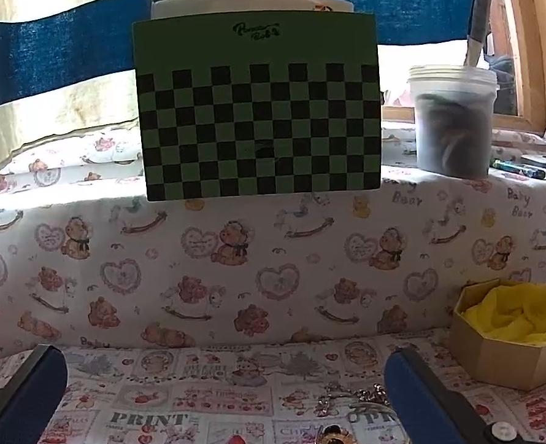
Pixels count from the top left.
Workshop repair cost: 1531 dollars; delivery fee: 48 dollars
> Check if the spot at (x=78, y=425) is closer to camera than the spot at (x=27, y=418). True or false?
False.
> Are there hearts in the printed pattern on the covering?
Yes, there are hearts.
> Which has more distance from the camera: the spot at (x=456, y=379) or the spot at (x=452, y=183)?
spot at (x=452, y=183)
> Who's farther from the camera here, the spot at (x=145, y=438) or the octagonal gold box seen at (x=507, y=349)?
octagonal gold box seen at (x=507, y=349)
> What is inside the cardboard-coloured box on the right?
Yellow fabric
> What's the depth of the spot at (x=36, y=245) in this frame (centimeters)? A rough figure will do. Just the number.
28
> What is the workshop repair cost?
1531 dollars
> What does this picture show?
A table and ledge covered in teddy bear and heart patterned material, with a checkered green and black panel, a plastic tub and a box holding yellow fabric near a window.
